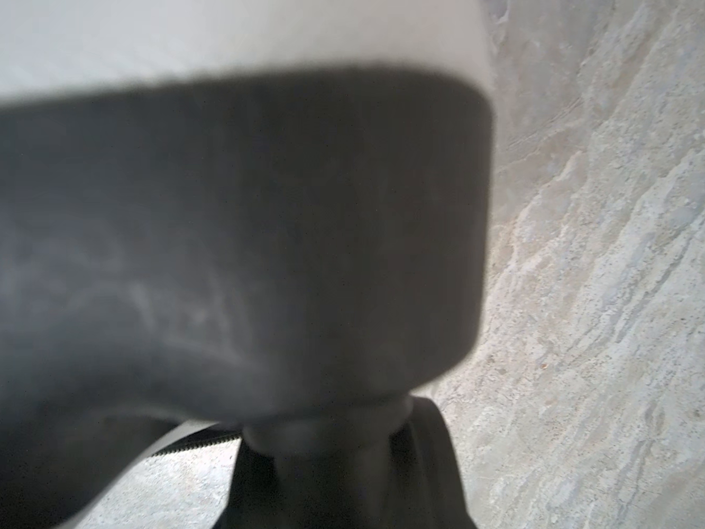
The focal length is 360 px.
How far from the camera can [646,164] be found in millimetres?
285

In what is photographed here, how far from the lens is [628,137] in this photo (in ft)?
0.926

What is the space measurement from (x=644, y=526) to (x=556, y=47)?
362mm

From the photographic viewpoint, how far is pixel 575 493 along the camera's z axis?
28.5 cm

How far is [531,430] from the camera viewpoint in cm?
27.8

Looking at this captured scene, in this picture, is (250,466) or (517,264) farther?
(517,264)

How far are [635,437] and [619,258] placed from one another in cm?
13.7

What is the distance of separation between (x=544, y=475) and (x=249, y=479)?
304 millimetres

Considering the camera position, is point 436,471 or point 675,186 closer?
point 436,471

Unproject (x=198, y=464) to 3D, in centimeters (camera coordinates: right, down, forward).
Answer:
(-11.2, 13.5, 24.3)

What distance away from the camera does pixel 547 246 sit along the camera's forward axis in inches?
10.86

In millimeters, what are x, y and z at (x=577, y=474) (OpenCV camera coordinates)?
(181, 159, 285)

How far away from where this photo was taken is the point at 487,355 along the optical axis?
272 mm

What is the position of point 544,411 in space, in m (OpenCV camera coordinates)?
(0.149, 0.108, 0.279)

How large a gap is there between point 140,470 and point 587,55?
0.423m

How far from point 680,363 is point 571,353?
0.313ft

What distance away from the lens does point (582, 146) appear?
27.7 centimetres

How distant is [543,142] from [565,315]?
122 millimetres

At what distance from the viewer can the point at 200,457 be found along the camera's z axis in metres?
0.243

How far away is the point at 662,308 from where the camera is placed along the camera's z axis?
0.953 feet

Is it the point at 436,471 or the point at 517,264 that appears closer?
the point at 436,471
